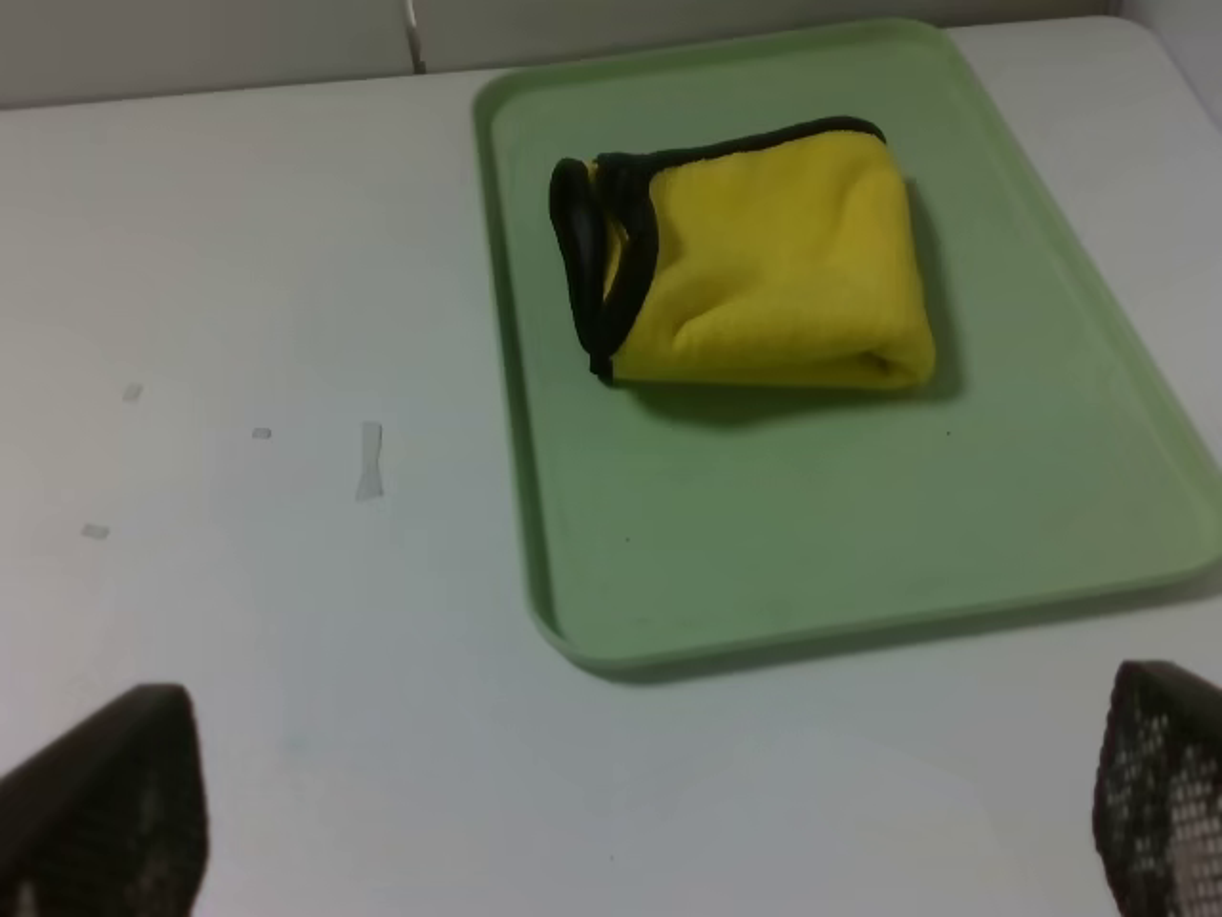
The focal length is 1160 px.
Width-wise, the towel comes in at 14.8 cm.
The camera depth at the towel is 49.2 cm.
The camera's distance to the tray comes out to 46.0 cm.
